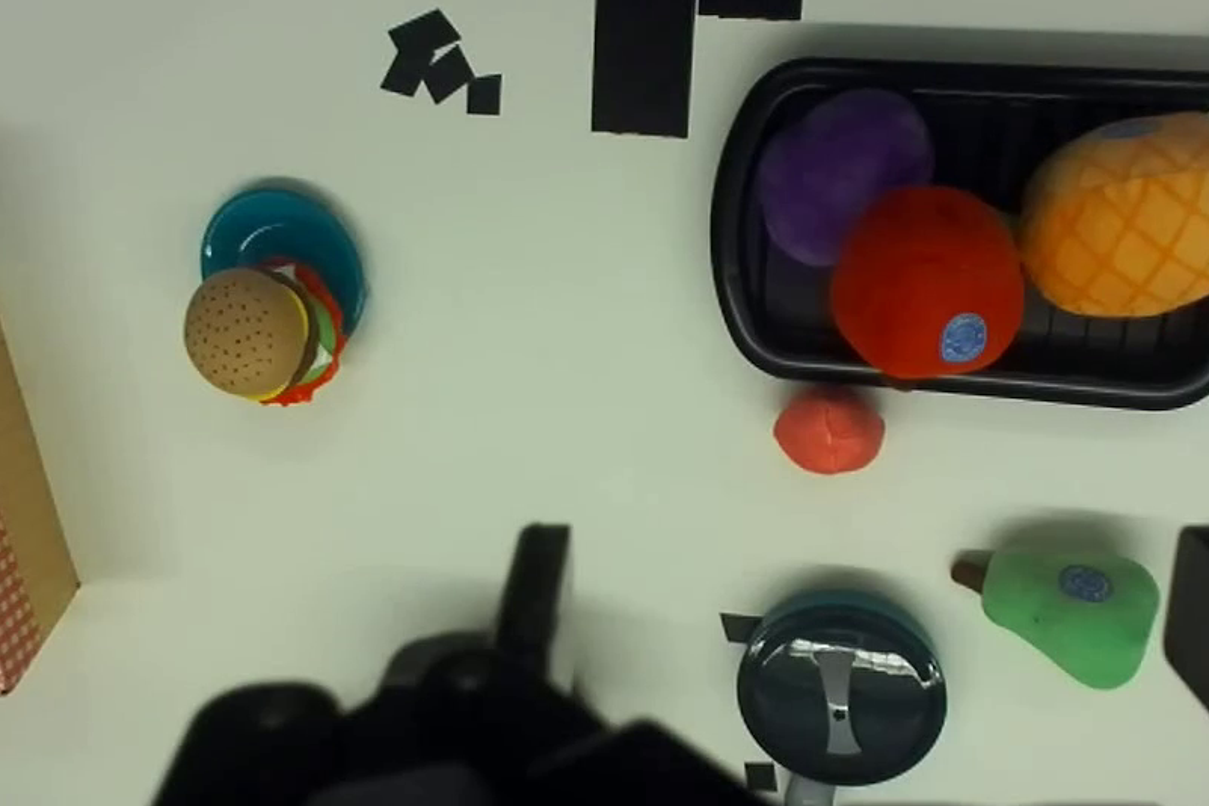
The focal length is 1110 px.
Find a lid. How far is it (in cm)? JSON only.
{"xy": [844, 696], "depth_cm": 59.9}
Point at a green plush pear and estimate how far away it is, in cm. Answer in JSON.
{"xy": [1072, 602], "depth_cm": 53.3}
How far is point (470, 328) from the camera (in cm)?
61.1
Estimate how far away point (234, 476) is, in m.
0.67
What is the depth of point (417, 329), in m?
0.62
